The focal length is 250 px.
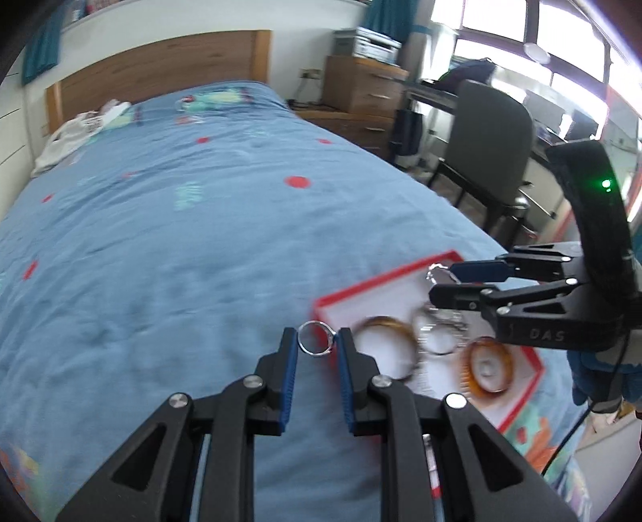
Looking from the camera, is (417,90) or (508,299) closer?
(508,299)

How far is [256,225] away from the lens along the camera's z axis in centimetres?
33.2

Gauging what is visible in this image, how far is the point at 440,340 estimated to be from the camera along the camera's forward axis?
0.793 ft

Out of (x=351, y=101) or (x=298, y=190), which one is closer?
(x=298, y=190)

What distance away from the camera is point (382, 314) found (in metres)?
0.257

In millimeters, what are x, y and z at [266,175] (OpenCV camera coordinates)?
(-101, -187, 451)

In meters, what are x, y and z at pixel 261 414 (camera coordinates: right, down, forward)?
(-0.018, 0.046, 0.067)

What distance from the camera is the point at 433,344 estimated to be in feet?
0.780

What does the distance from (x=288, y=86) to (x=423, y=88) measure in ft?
3.147

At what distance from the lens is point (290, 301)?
25.2cm

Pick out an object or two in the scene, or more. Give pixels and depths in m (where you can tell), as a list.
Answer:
- red-rimmed white tray (401, 276): 0.267 m
- blue patterned bedspread (160, 240): 0.288 m
- small silver ring (315, 338)
- dark chair (486, 148): 0.737 m

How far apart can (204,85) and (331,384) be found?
1.508 m

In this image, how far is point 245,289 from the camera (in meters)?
0.255

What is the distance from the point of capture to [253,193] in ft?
1.296

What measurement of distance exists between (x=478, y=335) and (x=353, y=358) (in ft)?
0.786

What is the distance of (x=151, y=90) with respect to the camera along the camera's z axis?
0.926 metres

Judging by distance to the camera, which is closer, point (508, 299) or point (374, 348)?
point (508, 299)

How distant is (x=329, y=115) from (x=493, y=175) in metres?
1.074
